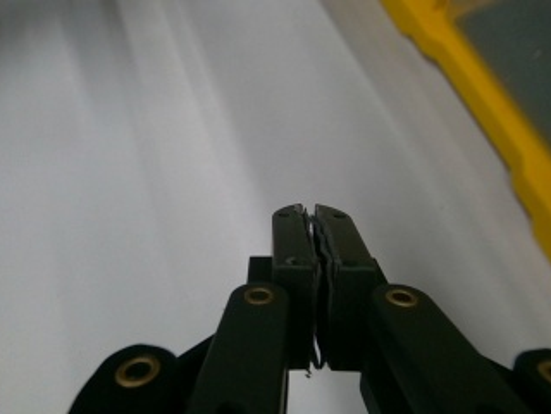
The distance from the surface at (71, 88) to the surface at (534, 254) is 302 millimeters.
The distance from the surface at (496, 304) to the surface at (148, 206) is 189 millimeters.
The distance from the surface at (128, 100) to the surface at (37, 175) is 76 millimeters.
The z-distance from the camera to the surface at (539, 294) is 174 millimeters.
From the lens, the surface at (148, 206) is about 220 millimeters away.
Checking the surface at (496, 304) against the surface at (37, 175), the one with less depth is the surface at (496, 304).
